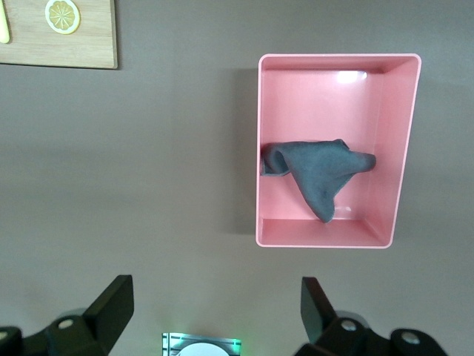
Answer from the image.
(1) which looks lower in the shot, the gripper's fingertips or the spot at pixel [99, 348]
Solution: The spot at pixel [99, 348].
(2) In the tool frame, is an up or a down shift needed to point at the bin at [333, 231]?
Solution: Down.
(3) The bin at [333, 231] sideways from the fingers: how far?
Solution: Right by 19.8 cm.
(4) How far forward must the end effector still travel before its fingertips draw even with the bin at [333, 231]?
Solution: 38.2 cm.
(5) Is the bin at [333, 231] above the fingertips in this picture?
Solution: Yes.
